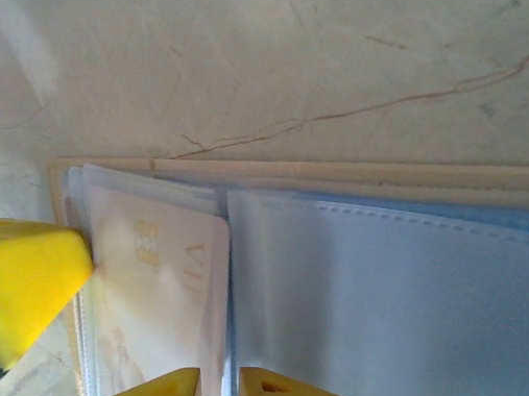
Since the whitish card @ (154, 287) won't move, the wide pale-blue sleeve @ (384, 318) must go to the left in the image to meet it.
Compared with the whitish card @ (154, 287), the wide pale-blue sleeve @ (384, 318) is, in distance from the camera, closer.
